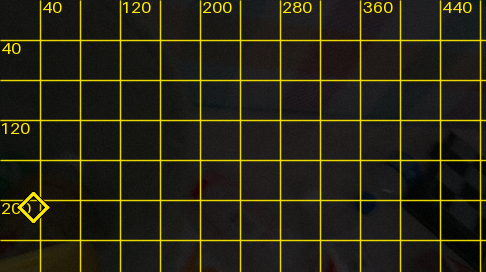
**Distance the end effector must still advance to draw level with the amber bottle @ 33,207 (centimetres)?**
19.2 centimetres

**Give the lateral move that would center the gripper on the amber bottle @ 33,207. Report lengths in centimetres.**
20.6 centimetres to the left

